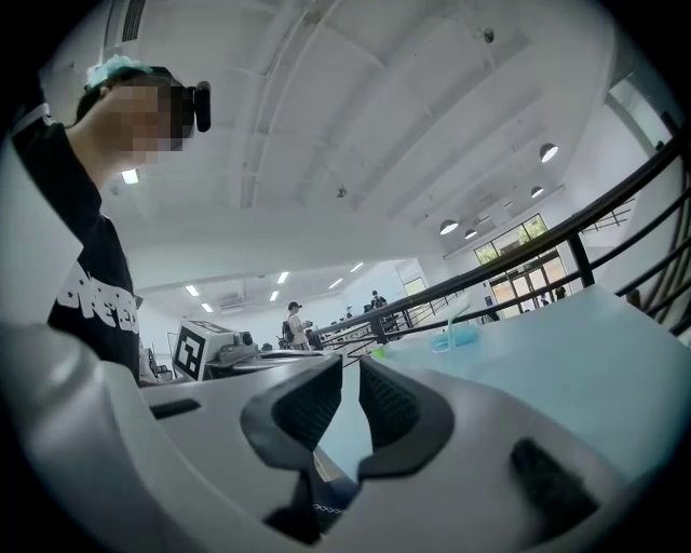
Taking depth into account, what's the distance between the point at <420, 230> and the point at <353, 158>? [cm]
Roughly 426.0 centimetres.
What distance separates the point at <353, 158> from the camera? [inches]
Roughly 112.9 inches.
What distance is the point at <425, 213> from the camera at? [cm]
Roughly 535.7 centimetres.
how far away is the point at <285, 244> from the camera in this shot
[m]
Roughly 3.084 metres.
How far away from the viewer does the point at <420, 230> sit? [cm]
Roughly 601.7 centimetres.
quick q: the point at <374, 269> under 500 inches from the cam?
Yes.
